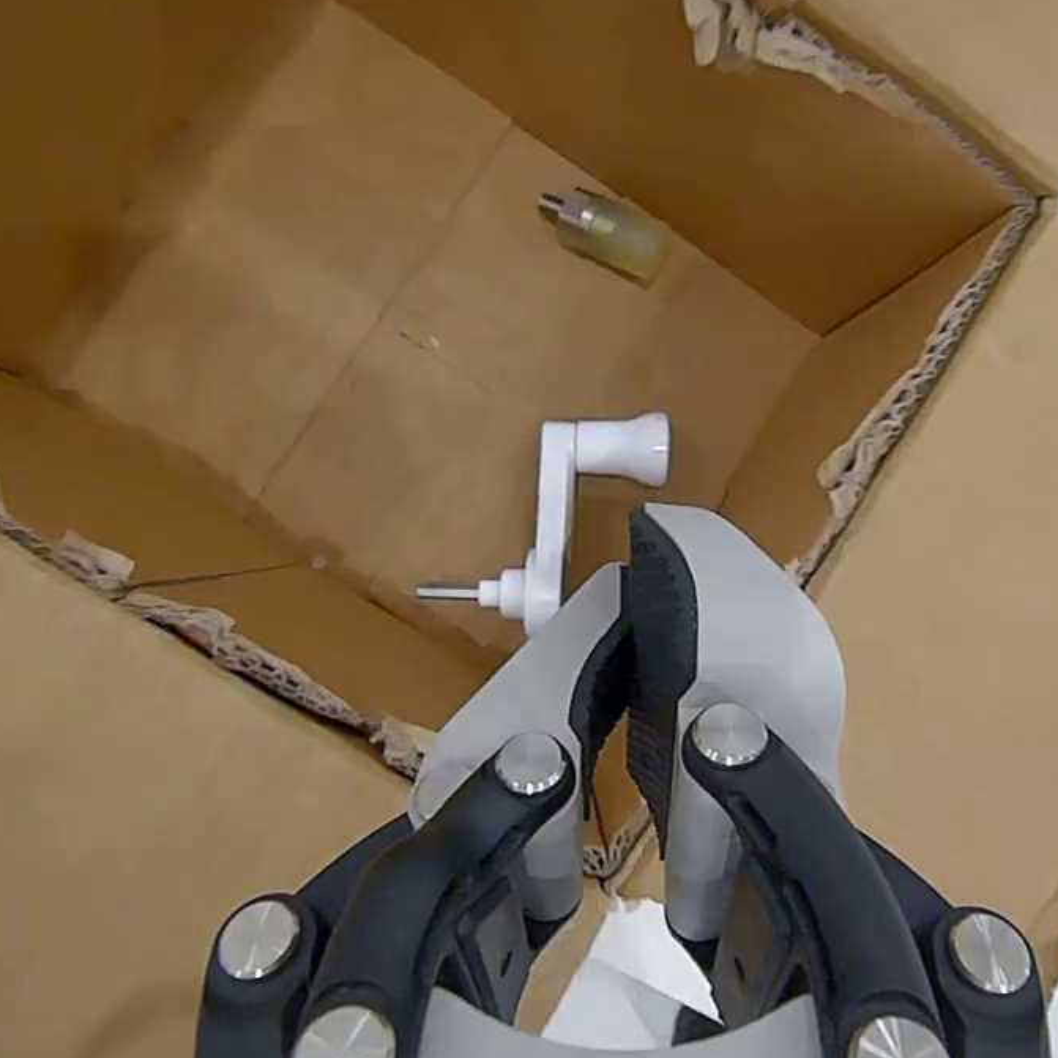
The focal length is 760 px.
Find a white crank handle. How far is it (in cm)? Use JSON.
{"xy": [563, 511], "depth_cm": 33.1}
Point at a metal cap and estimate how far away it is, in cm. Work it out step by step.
Location: (609, 234)
Edge pixels: (539, 198), (664, 259)
Size in pixels = √((664 − 539)² + (259 − 198)²) = 139 px
Physical size ≈ 6.4 cm
Depth = focal length × physical size ÷ size in pixels = 760 × 6.4 ÷ 139 = 35.0 cm
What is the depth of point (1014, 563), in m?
0.21
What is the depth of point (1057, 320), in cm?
21.0
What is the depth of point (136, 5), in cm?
26.4
